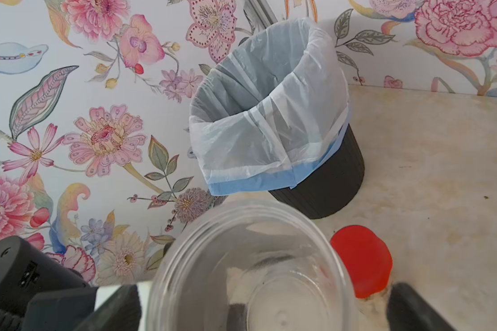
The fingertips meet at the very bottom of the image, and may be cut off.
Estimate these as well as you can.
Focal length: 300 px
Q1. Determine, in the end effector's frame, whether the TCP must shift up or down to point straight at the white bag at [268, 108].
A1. down

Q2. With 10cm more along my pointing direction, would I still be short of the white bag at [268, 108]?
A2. yes

